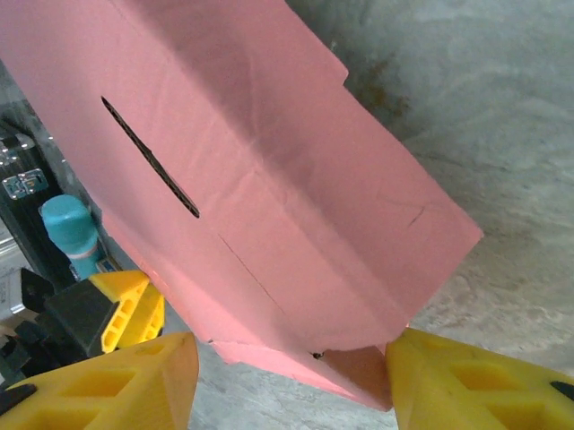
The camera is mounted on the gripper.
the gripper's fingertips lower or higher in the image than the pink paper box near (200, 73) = lower
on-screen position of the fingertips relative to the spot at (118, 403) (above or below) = above
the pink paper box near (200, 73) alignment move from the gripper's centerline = left 0.016 meters / up 0.068 meters
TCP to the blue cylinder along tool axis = 0.251 meters
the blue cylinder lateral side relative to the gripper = left
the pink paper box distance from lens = 0.059 meters
